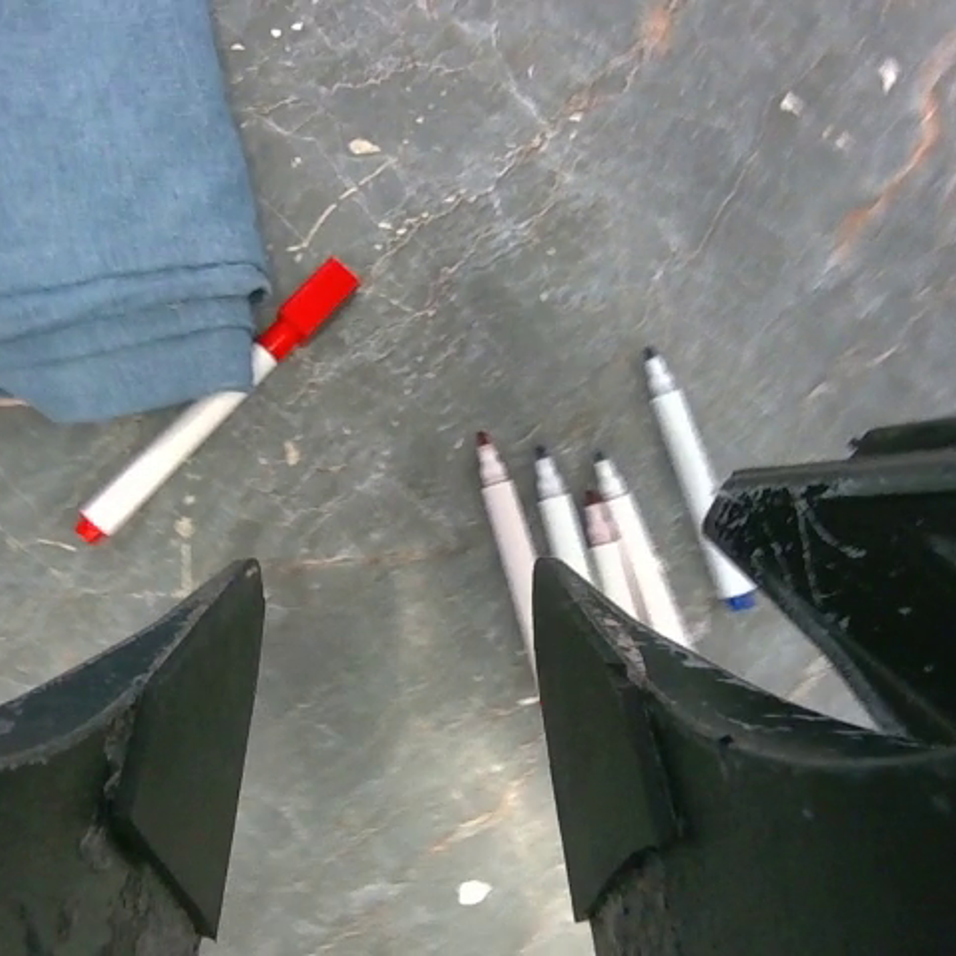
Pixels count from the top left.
- Range to the red cap @ x=331, y=283 in cm? Round it.
- 22 centimetres
- Sighting down the gripper, is the white pen barrel @ x=562, y=526 within 3.2 centimetres of that line?
- no
- Q: lateral offset of the red cap @ x=331, y=283 from the end effector's fingertips. In cm, please. Round it.
- left by 2 centimetres
